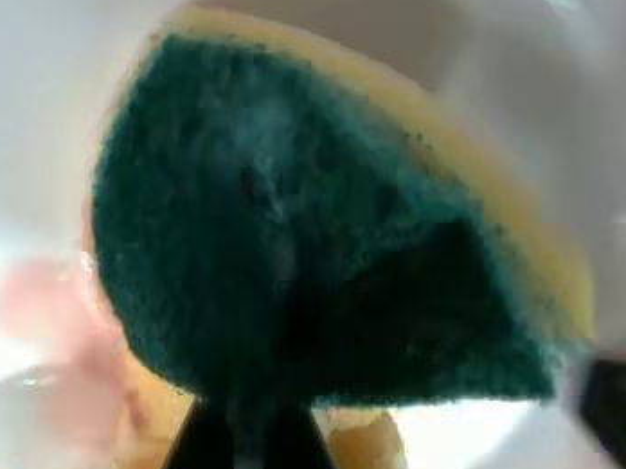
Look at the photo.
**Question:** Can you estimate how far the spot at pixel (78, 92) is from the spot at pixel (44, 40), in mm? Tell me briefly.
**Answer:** ~9 mm

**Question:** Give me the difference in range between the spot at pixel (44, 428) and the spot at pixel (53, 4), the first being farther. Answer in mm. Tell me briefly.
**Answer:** The spot at pixel (44, 428) sits 21 mm further back.

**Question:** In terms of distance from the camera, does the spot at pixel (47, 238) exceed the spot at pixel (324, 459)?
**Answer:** yes

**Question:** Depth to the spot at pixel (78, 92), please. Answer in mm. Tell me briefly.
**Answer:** The spot at pixel (78, 92) sits about 88 mm away.

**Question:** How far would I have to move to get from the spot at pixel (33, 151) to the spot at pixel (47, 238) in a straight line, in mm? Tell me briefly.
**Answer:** About 15 mm, straight-line.

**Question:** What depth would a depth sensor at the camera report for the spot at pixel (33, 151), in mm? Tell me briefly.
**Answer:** Approximately 89 mm.

